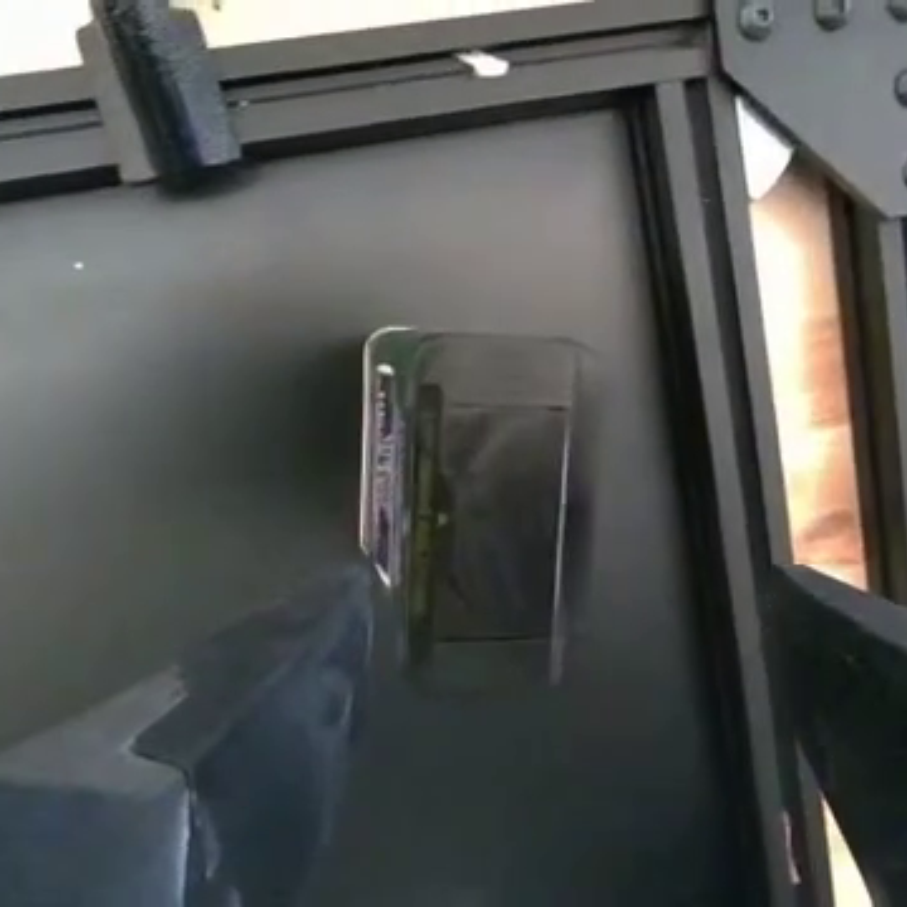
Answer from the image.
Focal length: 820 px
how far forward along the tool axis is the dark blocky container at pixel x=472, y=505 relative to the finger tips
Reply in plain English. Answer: Looks like 2 centimeters.
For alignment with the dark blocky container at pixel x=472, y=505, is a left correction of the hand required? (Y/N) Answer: Y.
